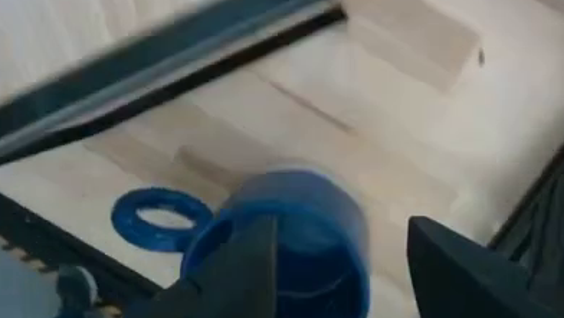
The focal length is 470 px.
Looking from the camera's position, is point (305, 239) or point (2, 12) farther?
point (305, 239)

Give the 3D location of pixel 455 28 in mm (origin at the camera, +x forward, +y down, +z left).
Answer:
(288, -82, -109)

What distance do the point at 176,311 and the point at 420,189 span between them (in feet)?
0.900

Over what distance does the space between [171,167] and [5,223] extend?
5.90 inches

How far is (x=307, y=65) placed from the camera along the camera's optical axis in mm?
311

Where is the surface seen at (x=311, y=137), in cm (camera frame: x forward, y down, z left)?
(32.2, -1.5, -2.1)

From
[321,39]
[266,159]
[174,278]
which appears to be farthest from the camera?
[174,278]

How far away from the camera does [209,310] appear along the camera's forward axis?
64 mm

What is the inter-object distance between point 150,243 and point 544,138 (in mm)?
257

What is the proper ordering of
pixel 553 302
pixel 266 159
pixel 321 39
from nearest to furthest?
pixel 553 302 < pixel 321 39 < pixel 266 159

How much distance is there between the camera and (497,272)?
0.077 metres

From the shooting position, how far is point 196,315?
63 mm

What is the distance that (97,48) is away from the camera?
0.180 metres

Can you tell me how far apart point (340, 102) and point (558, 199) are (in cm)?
14.6

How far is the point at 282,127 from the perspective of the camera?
0.324 meters

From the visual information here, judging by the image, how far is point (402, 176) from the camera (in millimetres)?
316

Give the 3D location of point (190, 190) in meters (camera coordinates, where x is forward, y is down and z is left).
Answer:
(0.348, 0.023, 0.066)

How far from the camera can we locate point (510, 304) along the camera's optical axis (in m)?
0.066

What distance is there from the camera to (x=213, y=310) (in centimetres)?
6.4

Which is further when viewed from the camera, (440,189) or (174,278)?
(174,278)

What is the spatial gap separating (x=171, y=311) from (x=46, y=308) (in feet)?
1.254

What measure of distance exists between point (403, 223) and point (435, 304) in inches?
9.44

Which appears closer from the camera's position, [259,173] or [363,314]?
[363,314]
